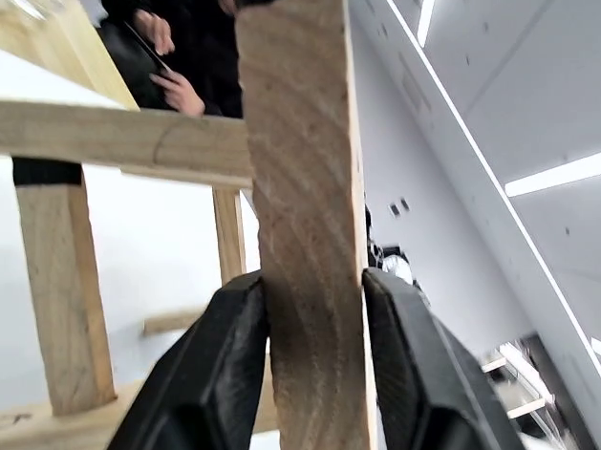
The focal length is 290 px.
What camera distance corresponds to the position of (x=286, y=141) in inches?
3.30

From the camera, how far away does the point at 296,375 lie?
0.274ft

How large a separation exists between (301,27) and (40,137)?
11.0 cm

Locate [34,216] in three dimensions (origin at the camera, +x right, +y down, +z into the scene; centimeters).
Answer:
(-10.6, -0.3, 11.9)

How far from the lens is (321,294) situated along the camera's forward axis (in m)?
0.081

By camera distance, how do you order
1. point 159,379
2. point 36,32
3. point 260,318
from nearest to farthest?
point 159,379 < point 260,318 < point 36,32

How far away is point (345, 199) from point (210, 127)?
69 millimetres

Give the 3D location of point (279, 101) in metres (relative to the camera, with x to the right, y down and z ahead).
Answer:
(-0.006, -0.034, 0.084)

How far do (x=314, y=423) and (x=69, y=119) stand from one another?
14.3cm

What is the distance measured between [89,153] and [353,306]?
0.382 feet

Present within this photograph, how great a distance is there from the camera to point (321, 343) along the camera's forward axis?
0.268 feet

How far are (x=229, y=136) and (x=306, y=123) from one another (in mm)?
47

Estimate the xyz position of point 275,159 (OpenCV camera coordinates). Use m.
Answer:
(-0.007, -0.019, 0.084)

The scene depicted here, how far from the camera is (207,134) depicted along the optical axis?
0.119 metres

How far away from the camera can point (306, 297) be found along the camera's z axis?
0.082 meters

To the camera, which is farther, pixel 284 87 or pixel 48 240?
pixel 48 240

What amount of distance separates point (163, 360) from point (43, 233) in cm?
10.0

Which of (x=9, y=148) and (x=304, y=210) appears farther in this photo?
(x=9, y=148)

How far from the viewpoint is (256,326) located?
76 mm

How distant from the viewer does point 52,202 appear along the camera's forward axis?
12.0 centimetres

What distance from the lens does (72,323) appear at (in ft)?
0.406

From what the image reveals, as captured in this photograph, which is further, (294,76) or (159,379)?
(294,76)

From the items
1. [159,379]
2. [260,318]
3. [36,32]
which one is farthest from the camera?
[36,32]
